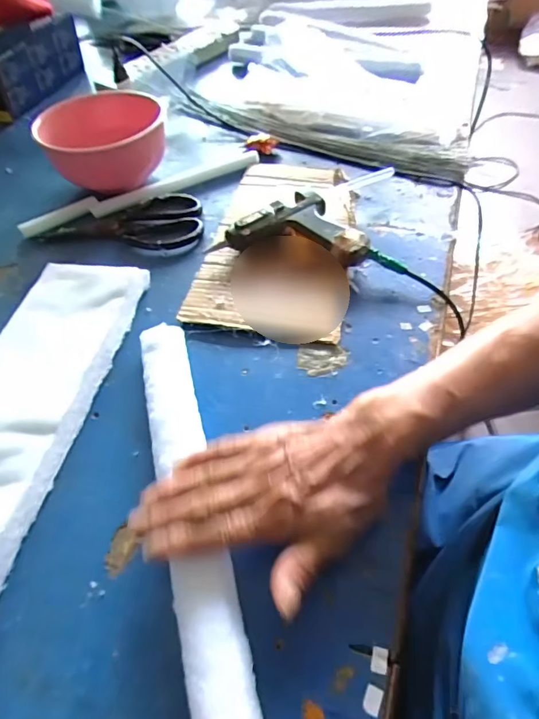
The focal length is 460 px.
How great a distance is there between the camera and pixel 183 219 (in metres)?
0.519

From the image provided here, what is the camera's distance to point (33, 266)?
0.480 metres

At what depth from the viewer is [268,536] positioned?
26.6 cm

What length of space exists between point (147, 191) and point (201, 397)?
304 millimetres

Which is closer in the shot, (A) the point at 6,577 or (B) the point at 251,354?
(A) the point at 6,577

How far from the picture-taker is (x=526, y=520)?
0.214 metres

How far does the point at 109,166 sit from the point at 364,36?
57.6cm

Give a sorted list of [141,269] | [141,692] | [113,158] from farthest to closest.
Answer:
[113,158]
[141,269]
[141,692]

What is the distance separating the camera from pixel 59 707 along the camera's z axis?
248 millimetres

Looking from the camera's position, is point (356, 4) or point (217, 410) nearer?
point (217, 410)

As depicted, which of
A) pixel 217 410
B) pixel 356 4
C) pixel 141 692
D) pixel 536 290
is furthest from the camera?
pixel 356 4

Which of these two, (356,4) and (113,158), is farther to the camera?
(356,4)

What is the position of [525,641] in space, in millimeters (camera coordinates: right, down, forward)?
(98, 108, 175)

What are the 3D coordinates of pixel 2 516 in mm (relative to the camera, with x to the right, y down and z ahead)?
(-172, 101, 294)

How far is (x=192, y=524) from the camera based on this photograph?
270 mm

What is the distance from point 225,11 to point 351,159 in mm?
657

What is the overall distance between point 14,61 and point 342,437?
0.751m

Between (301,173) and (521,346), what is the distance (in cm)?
36.6

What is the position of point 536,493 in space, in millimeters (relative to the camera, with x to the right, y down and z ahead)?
(122, 61, 209)

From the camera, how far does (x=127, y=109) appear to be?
585 millimetres

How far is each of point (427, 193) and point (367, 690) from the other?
0.486 metres

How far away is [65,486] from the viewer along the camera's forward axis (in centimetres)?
32.8

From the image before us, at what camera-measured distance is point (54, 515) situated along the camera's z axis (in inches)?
12.41
